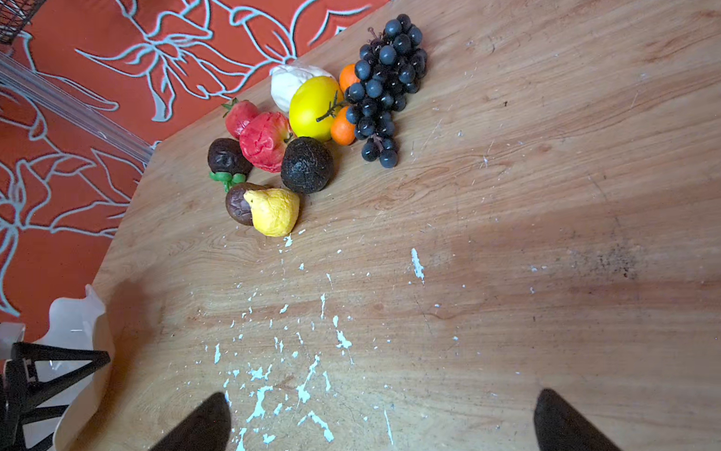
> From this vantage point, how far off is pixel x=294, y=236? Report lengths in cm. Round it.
~38 cm
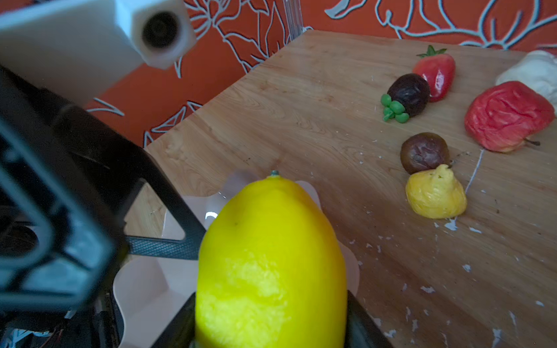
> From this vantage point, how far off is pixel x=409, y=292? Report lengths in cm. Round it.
~23 cm
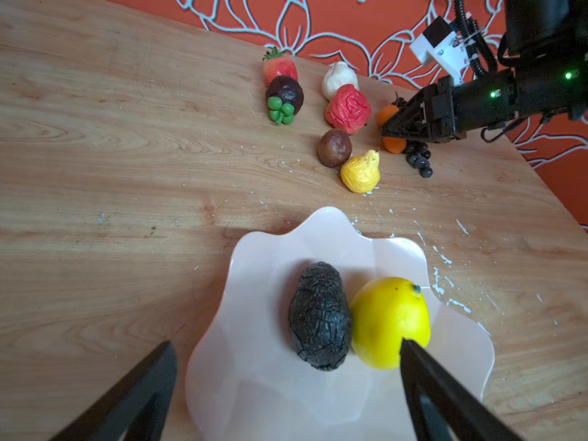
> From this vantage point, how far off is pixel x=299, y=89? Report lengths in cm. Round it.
~39 cm
